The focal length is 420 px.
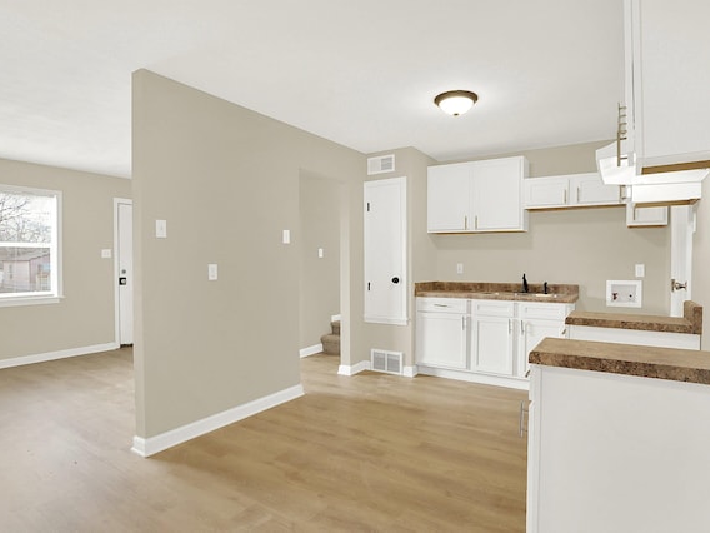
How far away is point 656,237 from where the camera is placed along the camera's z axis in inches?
153

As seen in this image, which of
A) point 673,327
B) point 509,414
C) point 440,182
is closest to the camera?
point 673,327

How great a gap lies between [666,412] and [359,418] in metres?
2.43

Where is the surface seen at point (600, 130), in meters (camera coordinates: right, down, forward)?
(2.24, -1.23, 3.77)

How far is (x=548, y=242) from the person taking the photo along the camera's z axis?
14.5ft

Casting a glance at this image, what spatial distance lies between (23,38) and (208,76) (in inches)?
37.9

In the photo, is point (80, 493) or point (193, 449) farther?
point (193, 449)

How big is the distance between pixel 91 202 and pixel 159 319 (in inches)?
154

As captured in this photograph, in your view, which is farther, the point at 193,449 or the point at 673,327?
the point at 193,449

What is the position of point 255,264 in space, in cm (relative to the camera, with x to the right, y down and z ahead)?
(-81, -1, 346)

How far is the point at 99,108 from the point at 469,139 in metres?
3.26

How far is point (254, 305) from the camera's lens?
11.3ft

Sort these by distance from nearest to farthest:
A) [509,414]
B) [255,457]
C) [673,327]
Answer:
1. [673,327]
2. [255,457]
3. [509,414]

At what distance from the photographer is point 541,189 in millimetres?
4157

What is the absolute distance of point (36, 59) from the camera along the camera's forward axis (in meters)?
2.62

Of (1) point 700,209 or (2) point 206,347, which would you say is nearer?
(1) point 700,209

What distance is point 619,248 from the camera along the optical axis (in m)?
4.06

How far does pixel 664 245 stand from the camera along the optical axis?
3.85 metres

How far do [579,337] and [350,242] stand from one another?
2734 millimetres

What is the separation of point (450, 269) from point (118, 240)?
4.62m

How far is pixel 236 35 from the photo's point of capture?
2.33 metres

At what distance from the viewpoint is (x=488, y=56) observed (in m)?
2.52

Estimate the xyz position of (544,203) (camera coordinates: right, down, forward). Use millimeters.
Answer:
(1888, -628, 4148)
